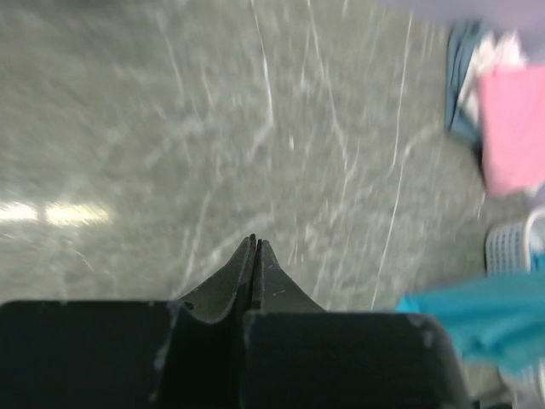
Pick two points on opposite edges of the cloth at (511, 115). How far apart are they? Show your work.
Real size ≈ 23.1 cm
Endpoints: (511, 70), (511, 192)
Size in the image = 192 − 70 = 122 px
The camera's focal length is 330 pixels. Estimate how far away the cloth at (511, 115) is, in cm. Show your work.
Distance from the camera = focal length × real size / size in the image = 330 × 23.1 / 122 = 62.5 cm
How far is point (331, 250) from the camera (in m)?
0.476
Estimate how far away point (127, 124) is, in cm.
37.2
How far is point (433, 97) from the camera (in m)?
0.627
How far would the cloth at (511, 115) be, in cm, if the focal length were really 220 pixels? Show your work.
Distance from the camera = focal length × real size / size in the image = 220 × 23.1 / 122 = 41.7 cm
